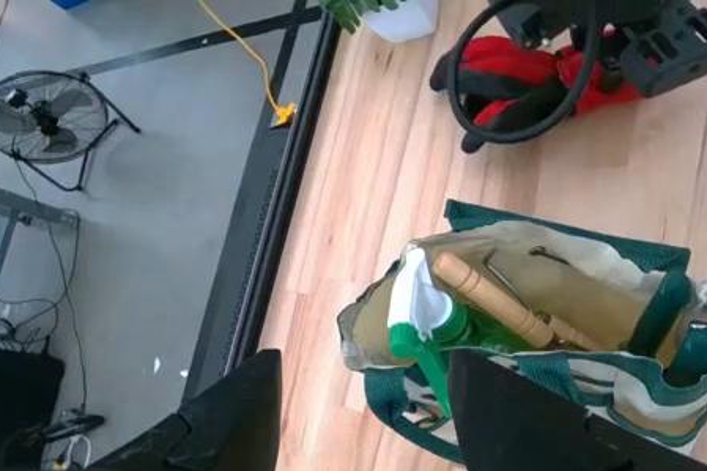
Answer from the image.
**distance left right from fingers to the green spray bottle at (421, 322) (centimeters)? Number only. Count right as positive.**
+4.4

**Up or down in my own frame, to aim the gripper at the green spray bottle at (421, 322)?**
down

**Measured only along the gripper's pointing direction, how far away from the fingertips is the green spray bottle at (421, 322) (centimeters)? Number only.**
16.3

